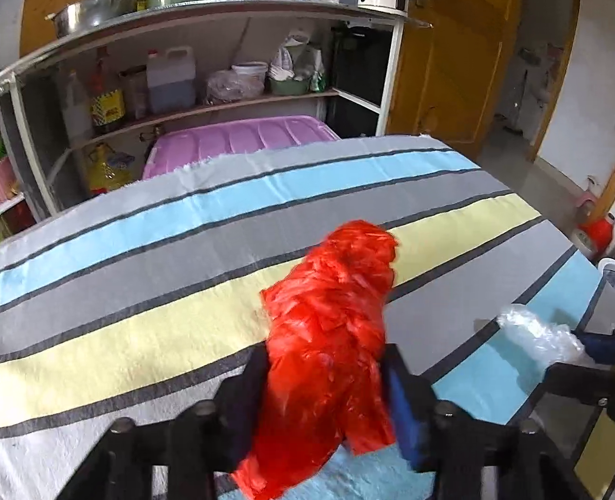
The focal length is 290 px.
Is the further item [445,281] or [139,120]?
[139,120]

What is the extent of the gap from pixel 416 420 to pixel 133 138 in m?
1.06

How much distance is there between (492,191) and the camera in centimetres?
27.1

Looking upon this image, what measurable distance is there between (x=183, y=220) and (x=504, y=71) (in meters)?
1.65

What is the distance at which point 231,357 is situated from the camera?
5.06 inches

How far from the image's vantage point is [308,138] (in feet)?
2.56

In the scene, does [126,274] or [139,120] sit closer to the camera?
[126,274]

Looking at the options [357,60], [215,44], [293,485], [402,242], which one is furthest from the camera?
[357,60]

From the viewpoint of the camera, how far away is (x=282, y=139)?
763mm

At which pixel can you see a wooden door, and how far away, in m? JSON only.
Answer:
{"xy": [461, 45], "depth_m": 0.853}

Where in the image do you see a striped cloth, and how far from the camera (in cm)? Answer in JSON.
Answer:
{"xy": [137, 292], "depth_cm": 15.2}

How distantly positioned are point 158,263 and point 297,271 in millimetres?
106

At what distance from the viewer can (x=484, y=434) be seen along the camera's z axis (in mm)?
59

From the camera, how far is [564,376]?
0.09 m

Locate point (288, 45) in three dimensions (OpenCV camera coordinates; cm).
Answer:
(-6.7, -63.4, 73.9)

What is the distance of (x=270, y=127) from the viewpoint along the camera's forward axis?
83.9 cm

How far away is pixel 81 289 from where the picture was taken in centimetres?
14.9

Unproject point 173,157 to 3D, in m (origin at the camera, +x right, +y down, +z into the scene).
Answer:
(-0.350, -0.245, 0.681)

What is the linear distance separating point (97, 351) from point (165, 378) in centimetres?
4.7
